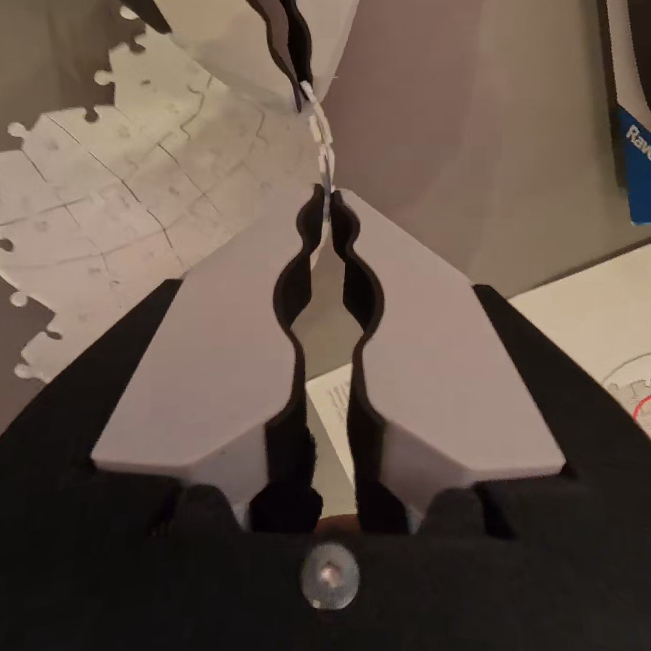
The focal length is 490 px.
Estimate the distance between the camera and the point at (x=33, y=208). Tell me briefly.
Answer: 17.8 cm from the camera.
How far apart are the point at (x=166, y=91) and the point at (x=33, y=208) in real space, point to point? Tell me briefly.
Answer: It's about 6.9 cm.
does the point at (x=166, y=91) sit closer to the lens than the point at (x=269, y=629) does
Answer: No
checking depth order, the point at (x=547, y=291) or the point at (x=107, y=434) nearer the camera? Tell me briefly.
Answer: Looks like the point at (x=107, y=434).
What depth does the camera see the point at (x=418, y=310) at? Tell me briefly.
Answer: Somewhere near 9.0 cm.
What is the distance between the camera and the point at (x=154, y=413)? Tell me briefly.
Answer: It's roughly 7.4 cm from the lens.
